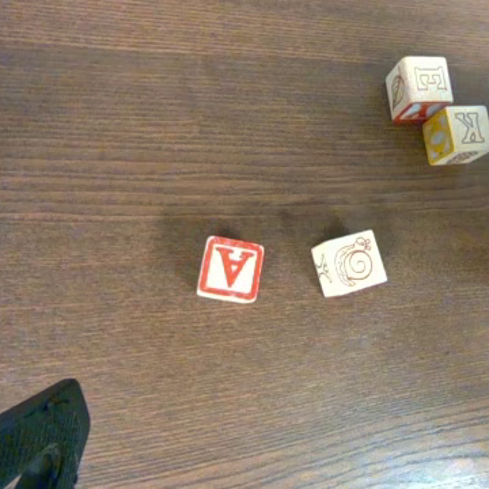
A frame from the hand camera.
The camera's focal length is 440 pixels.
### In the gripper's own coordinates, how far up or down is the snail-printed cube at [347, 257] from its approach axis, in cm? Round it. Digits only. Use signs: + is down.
4

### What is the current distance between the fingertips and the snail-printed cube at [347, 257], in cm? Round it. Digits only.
15

